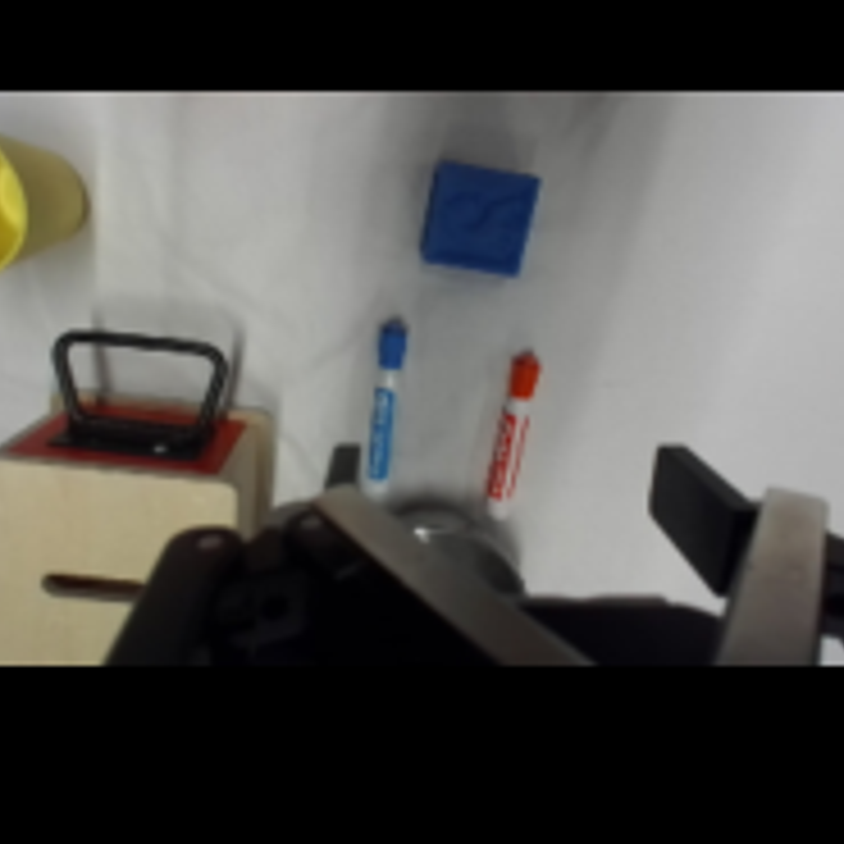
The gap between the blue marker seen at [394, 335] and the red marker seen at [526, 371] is 7.0 cm.
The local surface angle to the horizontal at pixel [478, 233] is 9°.
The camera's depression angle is 69°.
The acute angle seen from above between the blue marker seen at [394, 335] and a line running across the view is 83°.
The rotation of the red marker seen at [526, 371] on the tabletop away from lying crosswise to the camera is 81°.
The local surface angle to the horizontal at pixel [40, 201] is 82°.
